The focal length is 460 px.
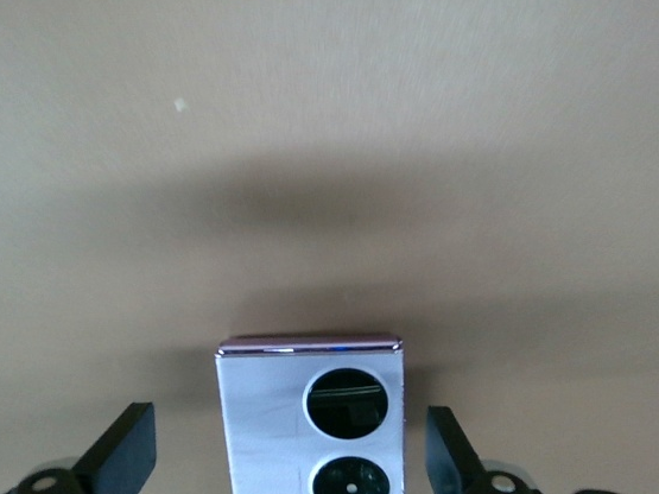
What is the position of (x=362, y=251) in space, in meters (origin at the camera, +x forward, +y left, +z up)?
(0.180, -0.013, -0.002)

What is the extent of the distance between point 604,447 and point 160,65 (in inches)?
9.34

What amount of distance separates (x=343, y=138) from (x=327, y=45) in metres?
0.03

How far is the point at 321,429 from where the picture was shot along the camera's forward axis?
17.9 cm

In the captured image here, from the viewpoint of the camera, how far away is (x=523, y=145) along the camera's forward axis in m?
0.17

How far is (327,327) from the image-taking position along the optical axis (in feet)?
0.62

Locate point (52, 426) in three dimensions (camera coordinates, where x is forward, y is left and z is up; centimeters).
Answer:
(20.5, 12.5, -8.2)

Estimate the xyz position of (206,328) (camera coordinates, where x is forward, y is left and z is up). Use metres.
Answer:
(0.191, 0.051, -0.034)

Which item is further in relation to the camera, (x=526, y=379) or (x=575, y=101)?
(x=526, y=379)

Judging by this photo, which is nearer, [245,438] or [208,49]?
[208,49]

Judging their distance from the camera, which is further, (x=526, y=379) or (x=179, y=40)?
(x=526, y=379)

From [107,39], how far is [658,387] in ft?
0.83

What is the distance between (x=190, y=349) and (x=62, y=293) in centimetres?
5.8

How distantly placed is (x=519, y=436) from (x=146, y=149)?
7.63 inches

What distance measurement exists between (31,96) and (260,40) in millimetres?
89

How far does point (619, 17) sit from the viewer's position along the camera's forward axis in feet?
0.51

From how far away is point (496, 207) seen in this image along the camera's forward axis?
0.17 m

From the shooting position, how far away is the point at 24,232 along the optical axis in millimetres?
182

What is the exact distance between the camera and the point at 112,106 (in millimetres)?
168

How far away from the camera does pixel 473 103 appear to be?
0.17 meters

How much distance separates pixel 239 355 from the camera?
0.17m
